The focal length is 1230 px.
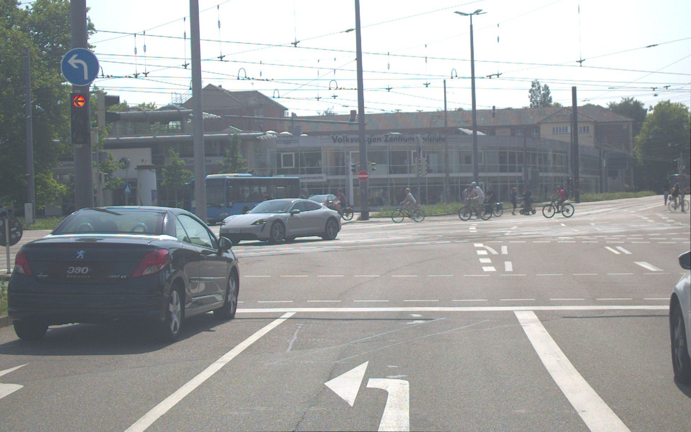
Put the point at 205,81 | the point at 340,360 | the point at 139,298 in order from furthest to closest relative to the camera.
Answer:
the point at 205,81 > the point at 139,298 > the point at 340,360

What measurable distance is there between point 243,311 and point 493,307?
12.2ft

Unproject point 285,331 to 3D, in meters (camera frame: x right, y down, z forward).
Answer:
(-0.65, 1.34, 13.87)

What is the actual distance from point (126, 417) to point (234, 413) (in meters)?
0.75

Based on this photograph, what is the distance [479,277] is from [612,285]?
3202 millimetres

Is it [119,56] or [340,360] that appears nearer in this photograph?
[340,360]

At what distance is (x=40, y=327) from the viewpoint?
41.3 ft

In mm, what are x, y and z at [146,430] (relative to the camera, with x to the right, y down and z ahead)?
(-1270, 1403, 7951)

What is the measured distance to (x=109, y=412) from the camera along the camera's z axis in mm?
8640

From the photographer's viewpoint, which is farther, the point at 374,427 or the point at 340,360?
the point at 340,360

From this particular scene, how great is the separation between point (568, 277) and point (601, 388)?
1340cm

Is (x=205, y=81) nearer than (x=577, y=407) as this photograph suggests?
No

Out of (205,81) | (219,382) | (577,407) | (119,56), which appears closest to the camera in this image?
(577,407)

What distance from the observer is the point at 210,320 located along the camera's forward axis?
15127mm

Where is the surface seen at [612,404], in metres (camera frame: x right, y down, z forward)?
(1.95, 1.38, 8.90)

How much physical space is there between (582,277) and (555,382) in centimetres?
1312

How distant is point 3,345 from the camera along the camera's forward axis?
40.8 feet

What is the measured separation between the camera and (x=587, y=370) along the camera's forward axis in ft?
35.2

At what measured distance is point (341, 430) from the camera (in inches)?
314

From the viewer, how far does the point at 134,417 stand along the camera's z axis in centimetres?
834

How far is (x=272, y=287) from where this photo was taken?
20364 mm

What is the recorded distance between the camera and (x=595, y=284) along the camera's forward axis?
20.8 metres

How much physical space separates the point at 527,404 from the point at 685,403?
1.17 m
